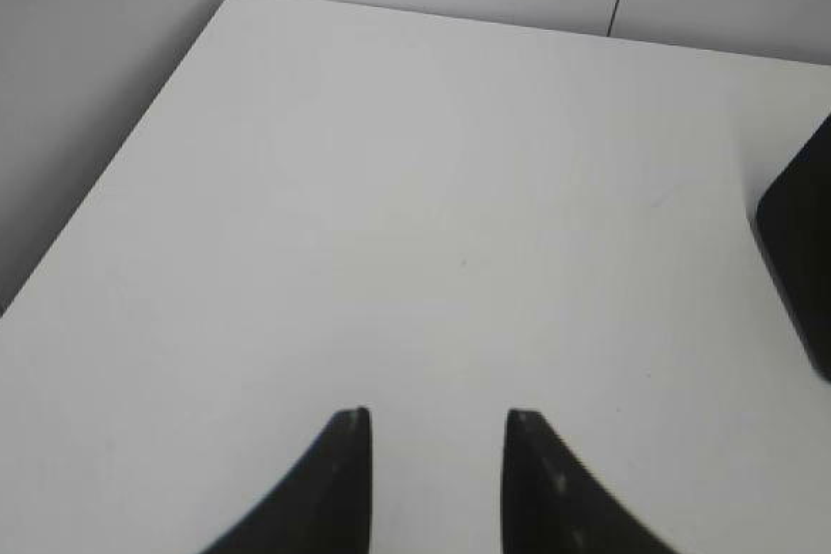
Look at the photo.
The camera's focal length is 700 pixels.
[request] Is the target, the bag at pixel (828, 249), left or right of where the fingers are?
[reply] right
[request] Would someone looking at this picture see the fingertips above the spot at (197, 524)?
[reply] yes
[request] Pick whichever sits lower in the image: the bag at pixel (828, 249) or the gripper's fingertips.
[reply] the gripper's fingertips
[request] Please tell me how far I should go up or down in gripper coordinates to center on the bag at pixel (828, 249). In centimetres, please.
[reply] 6.0 centimetres down
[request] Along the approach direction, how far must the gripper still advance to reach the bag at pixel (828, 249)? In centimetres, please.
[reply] 28.7 centimetres
